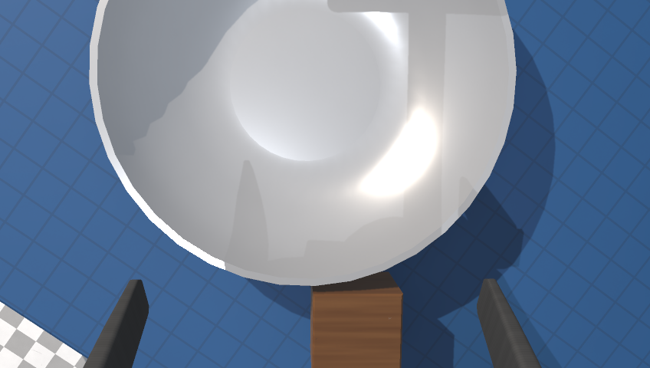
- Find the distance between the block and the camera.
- about 0.218 m
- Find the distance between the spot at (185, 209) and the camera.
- about 0.221 m
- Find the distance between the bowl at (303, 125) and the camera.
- about 0.243 m
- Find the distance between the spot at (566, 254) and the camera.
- about 0.259 m
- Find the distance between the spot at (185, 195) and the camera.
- about 0.225 m
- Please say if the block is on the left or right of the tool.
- right
